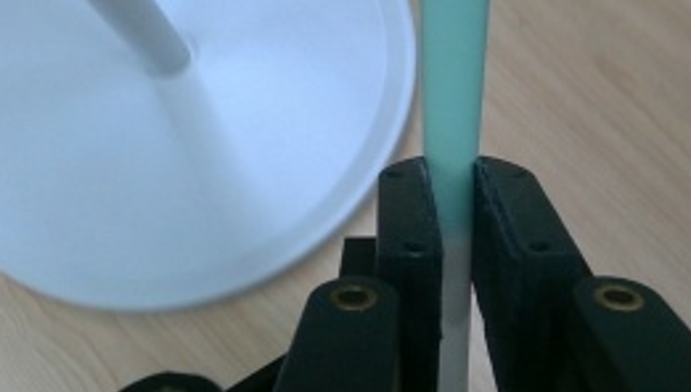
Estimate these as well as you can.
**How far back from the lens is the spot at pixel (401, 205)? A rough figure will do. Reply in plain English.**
Judging by eye, the spot at pixel (401, 205) is 9 cm from the camera.

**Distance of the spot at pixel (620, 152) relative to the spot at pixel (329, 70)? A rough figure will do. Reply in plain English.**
The direct distance between the spot at pixel (329, 70) and the spot at pixel (620, 152) works out to 13 cm.

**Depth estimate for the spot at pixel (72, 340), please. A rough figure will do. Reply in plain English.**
In camera coordinates, the spot at pixel (72, 340) has a depth of 23 cm.

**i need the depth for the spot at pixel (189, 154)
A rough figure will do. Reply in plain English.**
From where the picture was taken, the spot at pixel (189, 154) is about 24 cm away.

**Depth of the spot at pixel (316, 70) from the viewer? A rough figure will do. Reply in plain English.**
The camera is separated from the spot at pixel (316, 70) by 24 cm.

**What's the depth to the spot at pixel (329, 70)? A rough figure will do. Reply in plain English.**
Judging by eye, the spot at pixel (329, 70) is 24 cm from the camera.

